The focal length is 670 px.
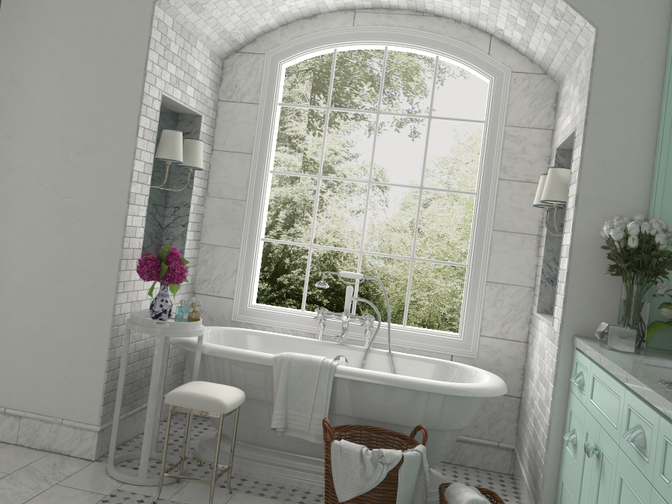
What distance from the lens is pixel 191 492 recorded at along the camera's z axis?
3704 mm

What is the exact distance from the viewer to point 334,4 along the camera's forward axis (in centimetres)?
479

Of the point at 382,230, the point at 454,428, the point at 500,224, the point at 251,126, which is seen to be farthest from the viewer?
the point at 382,230

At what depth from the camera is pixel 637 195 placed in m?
3.44

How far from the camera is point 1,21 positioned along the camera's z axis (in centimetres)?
406

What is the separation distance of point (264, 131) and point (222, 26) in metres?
0.83

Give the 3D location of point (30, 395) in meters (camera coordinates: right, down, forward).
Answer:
(-1.85, 0.87, 4.02)

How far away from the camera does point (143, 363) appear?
4.42 meters

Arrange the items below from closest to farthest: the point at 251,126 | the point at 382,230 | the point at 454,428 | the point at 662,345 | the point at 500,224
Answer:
the point at 662,345
the point at 454,428
the point at 500,224
the point at 251,126
the point at 382,230

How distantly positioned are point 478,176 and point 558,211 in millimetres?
633

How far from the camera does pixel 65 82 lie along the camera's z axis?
399cm

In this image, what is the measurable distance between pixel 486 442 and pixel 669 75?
2.69 meters

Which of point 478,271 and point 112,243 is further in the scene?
point 478,271

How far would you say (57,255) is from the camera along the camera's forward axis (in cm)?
400

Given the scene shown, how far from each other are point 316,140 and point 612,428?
317 inches

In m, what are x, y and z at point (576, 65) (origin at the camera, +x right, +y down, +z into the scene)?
(1.43, -1.11, 3.95)

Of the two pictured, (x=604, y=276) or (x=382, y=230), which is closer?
(x=604, y=276)

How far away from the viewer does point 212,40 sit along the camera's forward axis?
4.71 metres

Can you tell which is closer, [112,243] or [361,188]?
[112,243]

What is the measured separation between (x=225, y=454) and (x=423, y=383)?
1325 millimetres

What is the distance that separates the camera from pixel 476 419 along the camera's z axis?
187 inches

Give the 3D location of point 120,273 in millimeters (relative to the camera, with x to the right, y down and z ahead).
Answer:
(-1278, 129, 3932)

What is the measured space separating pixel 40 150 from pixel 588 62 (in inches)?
127
